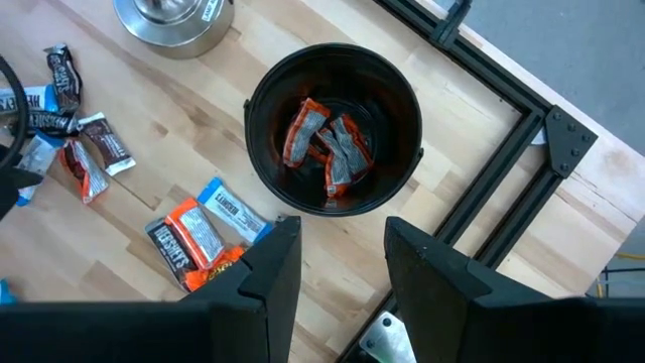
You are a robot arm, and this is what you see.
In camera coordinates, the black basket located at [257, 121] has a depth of 291 millimeters.
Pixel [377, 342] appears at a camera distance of 369 millimeters.
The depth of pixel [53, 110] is 383 millimeters.
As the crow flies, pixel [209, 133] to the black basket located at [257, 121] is 128 millimeters.
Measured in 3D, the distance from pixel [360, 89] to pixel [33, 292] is 456 millimeters.
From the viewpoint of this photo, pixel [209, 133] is 393 millimeters away.
